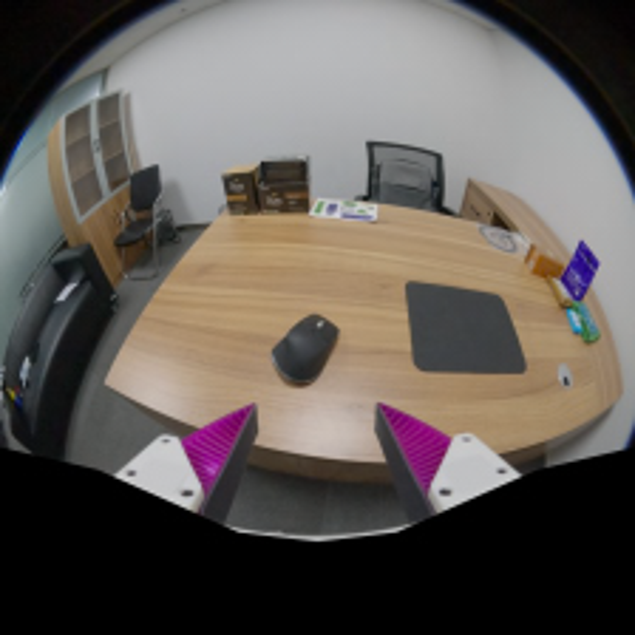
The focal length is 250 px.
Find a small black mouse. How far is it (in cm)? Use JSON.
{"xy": [301, 355], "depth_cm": 33.6}
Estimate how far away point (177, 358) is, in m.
0.374
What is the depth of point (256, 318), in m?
0.432
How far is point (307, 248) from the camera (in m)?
0.574
